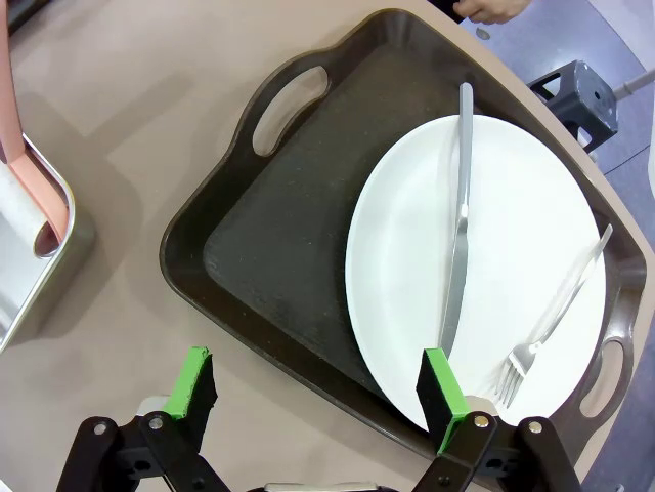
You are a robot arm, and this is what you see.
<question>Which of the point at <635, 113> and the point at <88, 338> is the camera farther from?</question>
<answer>the point at <635, 113></answer>
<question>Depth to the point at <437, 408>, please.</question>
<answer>roughly 10.8 centimeters</answer>
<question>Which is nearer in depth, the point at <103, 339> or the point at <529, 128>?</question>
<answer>the point at <103, 339></answer>
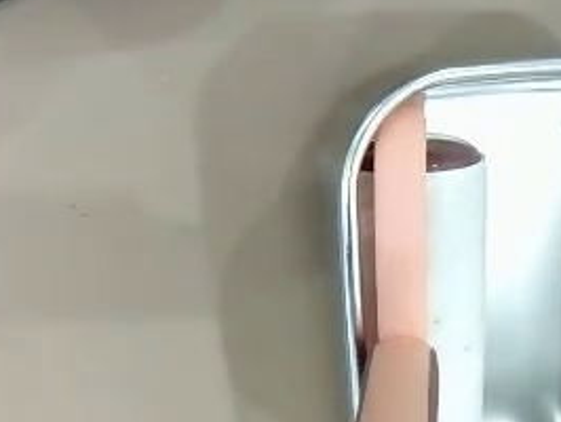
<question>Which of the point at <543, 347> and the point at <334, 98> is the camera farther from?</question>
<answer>the point at <543, 347></answer>
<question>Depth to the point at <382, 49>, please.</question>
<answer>roughly 23.2 centimeters</answer>
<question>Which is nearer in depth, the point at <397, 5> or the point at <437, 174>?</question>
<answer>the point at <437, 174></answer>
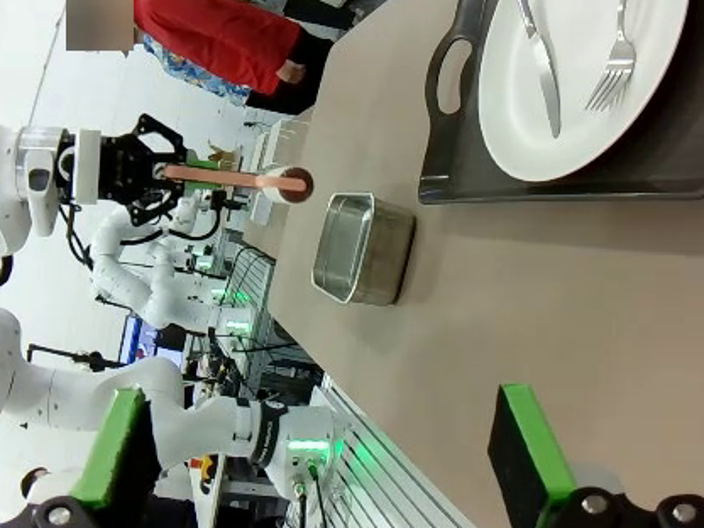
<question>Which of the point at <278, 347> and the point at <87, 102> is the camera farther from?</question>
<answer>the point at <87, 102></answer>
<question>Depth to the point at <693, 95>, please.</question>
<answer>roughly 32.3 centimeters</answer>
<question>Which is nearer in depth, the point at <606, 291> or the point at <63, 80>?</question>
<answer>the point at <606, 291></answer>
